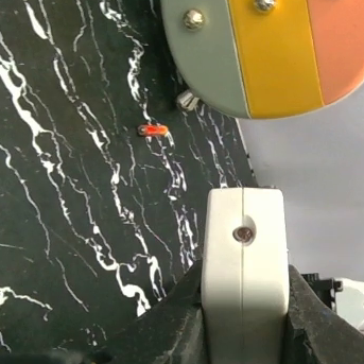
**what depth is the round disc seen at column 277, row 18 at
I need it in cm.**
46.1 cm

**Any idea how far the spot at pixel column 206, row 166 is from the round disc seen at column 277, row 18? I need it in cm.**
21.8 cm

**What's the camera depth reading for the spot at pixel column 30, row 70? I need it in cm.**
36.5 cm

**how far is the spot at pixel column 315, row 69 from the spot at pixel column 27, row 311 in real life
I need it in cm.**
34.1 cm

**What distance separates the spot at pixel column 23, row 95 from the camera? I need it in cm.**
35.5 cm

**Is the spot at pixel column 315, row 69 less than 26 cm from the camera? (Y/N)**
N

